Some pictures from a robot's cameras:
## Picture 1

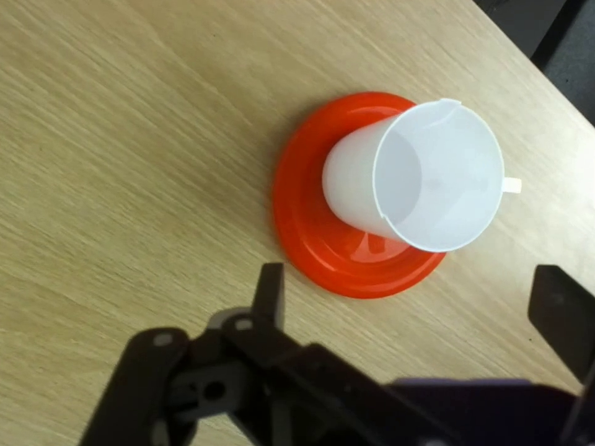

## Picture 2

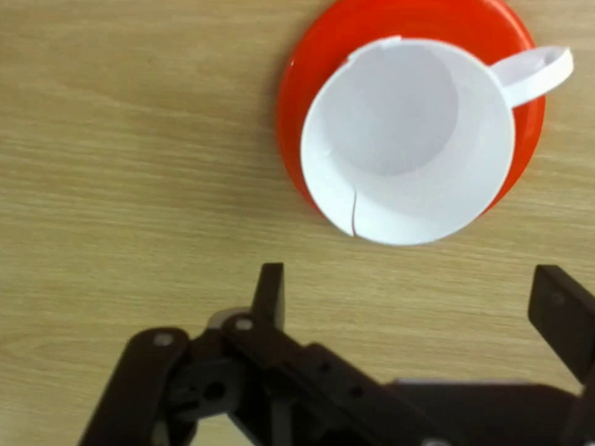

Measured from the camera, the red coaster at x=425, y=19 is 21 cm away.
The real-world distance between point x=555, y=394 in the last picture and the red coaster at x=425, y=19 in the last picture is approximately 17 cm.
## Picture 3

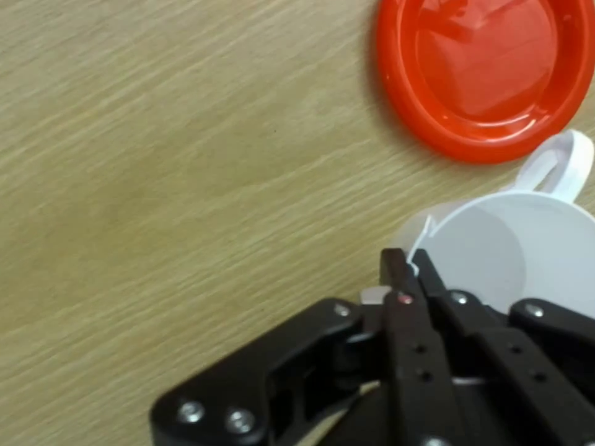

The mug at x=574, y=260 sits 17 cm from the camera.
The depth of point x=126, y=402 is 25 cm.
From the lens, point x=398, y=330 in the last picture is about 10 cm away.
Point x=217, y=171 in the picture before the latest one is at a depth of 26 cm.
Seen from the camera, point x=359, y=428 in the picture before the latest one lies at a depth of 7 cm.
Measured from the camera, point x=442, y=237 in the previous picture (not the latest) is 17 cm away.
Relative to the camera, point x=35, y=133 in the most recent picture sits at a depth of 23 cm.
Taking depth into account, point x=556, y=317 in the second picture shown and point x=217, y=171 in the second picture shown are 19 cm apart.
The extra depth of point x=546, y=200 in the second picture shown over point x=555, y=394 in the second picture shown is 16 cm.
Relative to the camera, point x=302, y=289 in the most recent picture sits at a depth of 26 cm.
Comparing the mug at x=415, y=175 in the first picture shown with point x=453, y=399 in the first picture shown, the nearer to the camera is point x=453, y=399 in the first picture shown.
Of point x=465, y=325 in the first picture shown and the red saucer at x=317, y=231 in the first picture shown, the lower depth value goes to the red saucer at x=317, y=231 in the first picture shown.
